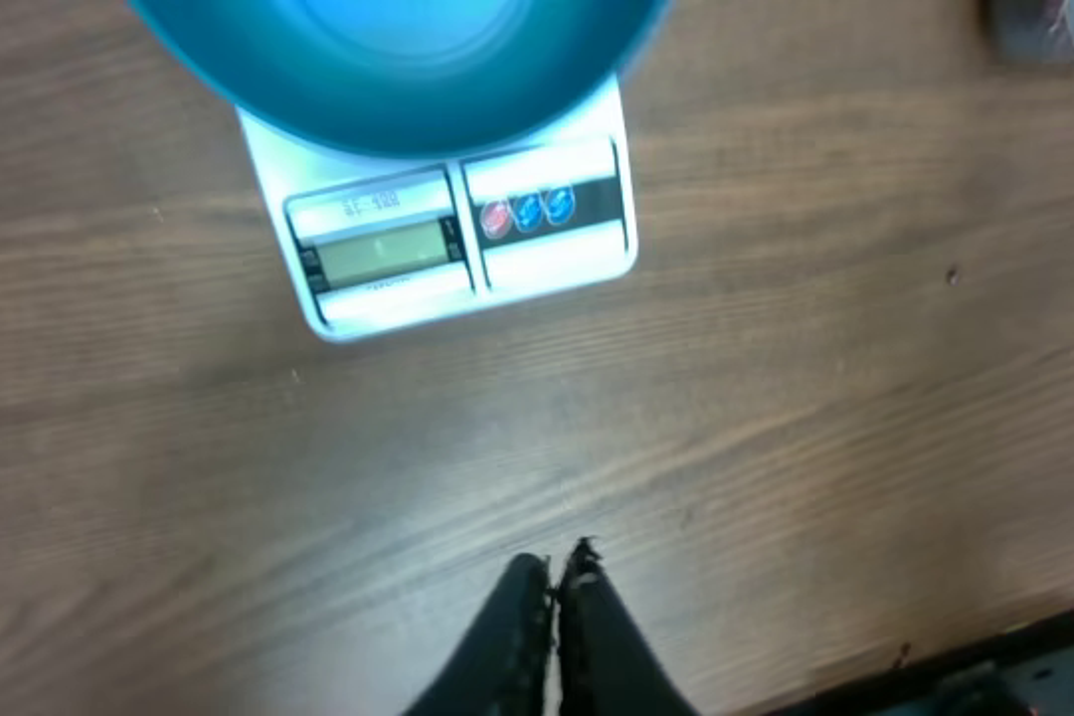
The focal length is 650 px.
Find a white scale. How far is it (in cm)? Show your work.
Pixel: (422, 239)
Endpoints: (274, 228), (630, 191)
Span in pixels = sqrt((630 - 274)**2 + (228 - 191)**2) = 358 px
True span ~ 15.2 cm
Depth = focal length * true span / span in pixels = 650 * 15.2 / 358 = 27.6 cm
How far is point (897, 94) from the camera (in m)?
0.327
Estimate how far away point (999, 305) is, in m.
0.376
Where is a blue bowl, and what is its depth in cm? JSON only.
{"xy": [390, 78], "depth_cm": 24.0}
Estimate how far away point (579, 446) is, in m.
0.339
